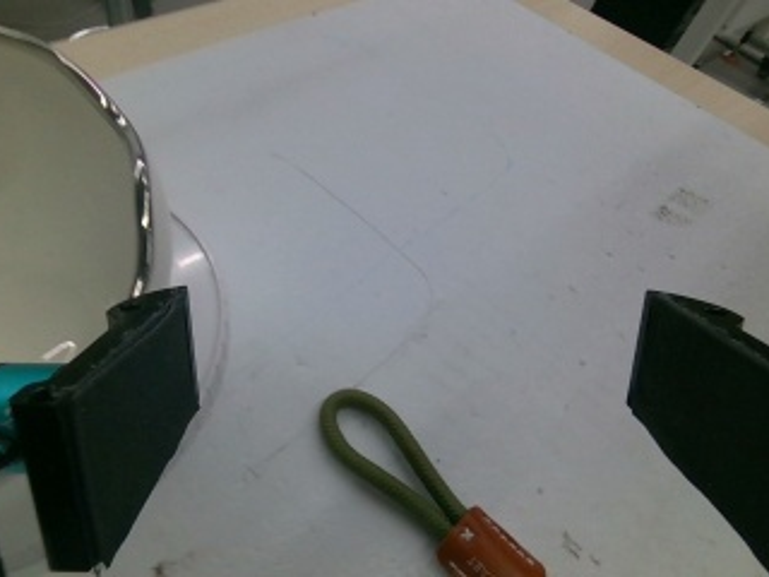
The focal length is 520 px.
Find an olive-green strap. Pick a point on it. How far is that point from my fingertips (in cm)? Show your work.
Where the fingertips would meet: at (405, 323), depth: about 11.4 cm
Olive-green strap: at (436, 518), depth: about 18.4 cm
Ahead = object depth - fingertip depth = 18.4 - 11.4 = 7.0 cm
Right of the fingertips: about 1.7 cm
Down from the fingertips: about 7.4 cm
Total distance = sqrt(ahead^2 + right^2 + down^2) = sqrt(7.0^2 + 1.7^2 + 7.4^2) = 10.3 cm
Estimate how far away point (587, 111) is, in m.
0.389
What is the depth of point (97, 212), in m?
0.164
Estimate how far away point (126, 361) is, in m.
0.071
